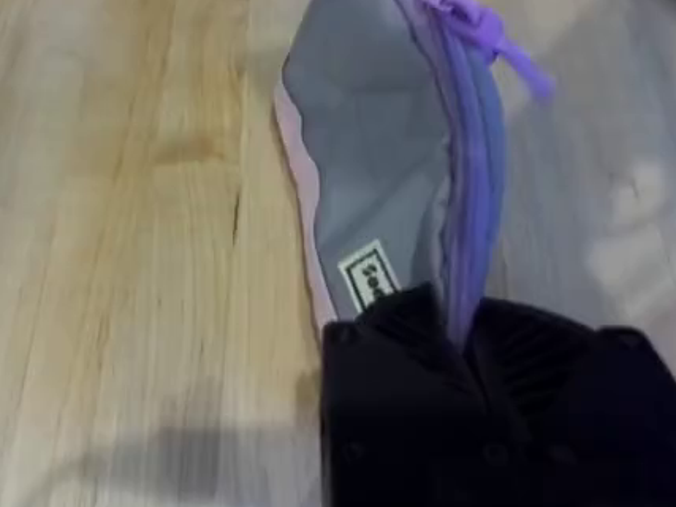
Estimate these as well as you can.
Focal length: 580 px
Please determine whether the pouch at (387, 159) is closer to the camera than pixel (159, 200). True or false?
true
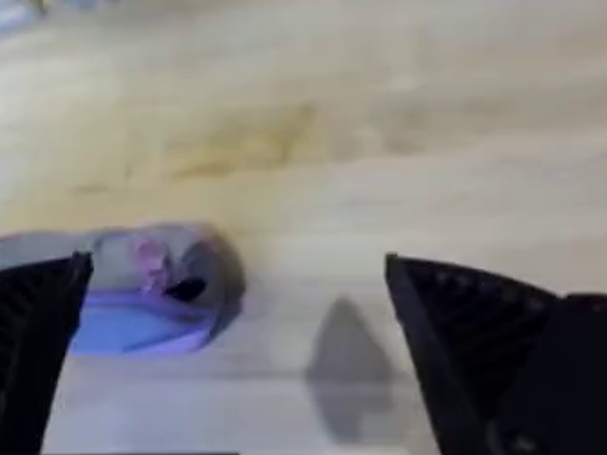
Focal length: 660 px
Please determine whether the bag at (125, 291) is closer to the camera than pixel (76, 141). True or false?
true
